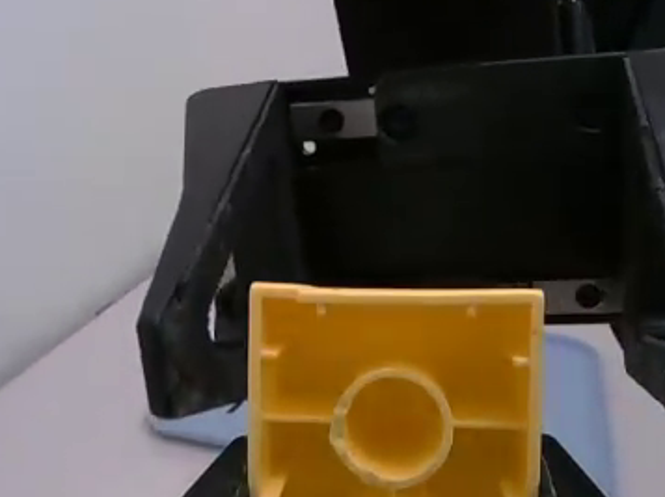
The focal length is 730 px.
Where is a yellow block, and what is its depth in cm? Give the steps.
Location: (395, 352)
Edge pixels: (248, 468), (539, 473)
Span in pixels = sqrt((539 - 248)^2 + (473 - 468)^2) = 291 px
True span ≈ 3.1 cm
Distance = focal length * true span / span in pixels = 730 * 3.1 / 291 = 7.8 cm
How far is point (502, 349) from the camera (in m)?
0.079
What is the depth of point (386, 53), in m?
0.173
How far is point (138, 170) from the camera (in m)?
0.863
